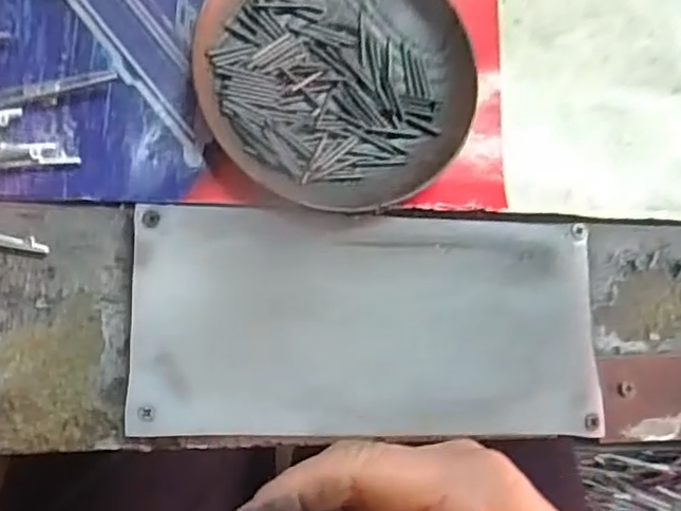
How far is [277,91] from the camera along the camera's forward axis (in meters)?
0.301

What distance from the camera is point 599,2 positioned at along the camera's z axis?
0.360 m

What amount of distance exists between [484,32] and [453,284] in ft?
0.394

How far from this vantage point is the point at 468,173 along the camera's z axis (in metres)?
0.320

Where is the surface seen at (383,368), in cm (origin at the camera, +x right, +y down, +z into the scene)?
(1.7, 4.9, 28.4)

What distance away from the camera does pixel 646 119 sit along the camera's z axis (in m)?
0.349

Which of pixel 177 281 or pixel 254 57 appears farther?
pixel 254 57

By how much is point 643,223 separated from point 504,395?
10.9 cm

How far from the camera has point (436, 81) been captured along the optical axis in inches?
12.50

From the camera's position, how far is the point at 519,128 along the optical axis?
1.099ft

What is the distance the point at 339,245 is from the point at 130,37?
4.91 inches

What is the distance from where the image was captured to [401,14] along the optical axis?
0.325 meters

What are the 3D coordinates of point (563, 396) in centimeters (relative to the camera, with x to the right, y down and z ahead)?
(9.4, 6.3, 29.9)

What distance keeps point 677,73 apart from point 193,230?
9.47 inches

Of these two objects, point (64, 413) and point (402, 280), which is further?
point (402, 280)

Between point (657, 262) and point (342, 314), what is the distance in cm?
15.4

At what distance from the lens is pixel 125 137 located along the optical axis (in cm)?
28.8

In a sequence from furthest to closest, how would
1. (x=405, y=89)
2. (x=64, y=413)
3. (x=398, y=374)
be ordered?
(x=405, y=89)
(x=398, y=374)
(x=64, y=413)

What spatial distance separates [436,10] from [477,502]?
0.720ft

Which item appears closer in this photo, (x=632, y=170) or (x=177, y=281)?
(x=177, y=281)

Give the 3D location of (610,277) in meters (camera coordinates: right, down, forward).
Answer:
(0.121, 0.014, 0.331)

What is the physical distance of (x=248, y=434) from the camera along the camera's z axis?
0.265 metres

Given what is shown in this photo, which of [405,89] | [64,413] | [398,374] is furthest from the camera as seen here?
[405,89]
